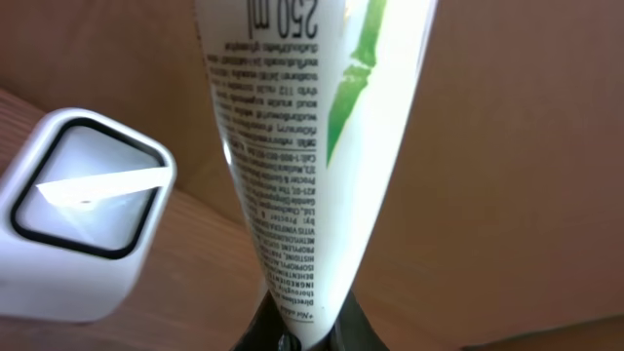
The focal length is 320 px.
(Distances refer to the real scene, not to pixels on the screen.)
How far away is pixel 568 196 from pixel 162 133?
1.540 ft

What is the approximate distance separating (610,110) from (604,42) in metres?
0.078

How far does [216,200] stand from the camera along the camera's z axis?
1.247 ft

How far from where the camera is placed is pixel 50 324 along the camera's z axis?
214 millimetres

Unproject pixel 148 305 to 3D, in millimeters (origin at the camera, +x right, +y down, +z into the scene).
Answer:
(-135, 111, 265)

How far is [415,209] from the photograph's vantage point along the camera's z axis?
15.57 inches

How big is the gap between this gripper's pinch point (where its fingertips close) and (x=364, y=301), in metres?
0.435

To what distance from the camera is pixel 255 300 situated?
346 millimetres

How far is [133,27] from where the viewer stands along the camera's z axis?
0.822ft

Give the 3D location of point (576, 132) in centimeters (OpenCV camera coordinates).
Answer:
(26.7, -4.2, 31.2)

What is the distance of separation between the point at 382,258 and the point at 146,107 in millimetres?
369

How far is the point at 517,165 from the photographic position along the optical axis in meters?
0.344

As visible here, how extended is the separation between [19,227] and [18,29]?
0.179 m

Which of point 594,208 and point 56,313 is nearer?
point 56,313

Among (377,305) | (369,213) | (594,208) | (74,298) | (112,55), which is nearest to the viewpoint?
(369,213)

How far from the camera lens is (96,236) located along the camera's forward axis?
7.95 inches

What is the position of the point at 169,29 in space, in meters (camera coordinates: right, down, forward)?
(-0.112, -0.115, 0.251)

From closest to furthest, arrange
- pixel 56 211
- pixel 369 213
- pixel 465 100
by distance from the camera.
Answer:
pixel 369 213, pixel 56 211, pixel 465 100

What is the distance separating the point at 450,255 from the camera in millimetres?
465

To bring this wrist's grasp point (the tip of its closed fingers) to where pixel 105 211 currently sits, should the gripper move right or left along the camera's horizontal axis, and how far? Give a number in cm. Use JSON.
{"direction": "left", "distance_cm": 13.5}

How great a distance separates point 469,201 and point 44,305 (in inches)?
16.37

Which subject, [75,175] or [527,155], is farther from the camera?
[527,155]

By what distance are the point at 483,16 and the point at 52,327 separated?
0.384 m

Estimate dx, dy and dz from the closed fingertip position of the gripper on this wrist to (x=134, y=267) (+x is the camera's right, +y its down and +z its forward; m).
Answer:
(-0.122, 0.030, 0.124)

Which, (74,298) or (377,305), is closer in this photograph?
(74,298)

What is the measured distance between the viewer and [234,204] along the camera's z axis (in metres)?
0.394

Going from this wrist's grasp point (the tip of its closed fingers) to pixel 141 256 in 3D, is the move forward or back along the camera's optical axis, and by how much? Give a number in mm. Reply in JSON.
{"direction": "forward", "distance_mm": 130}
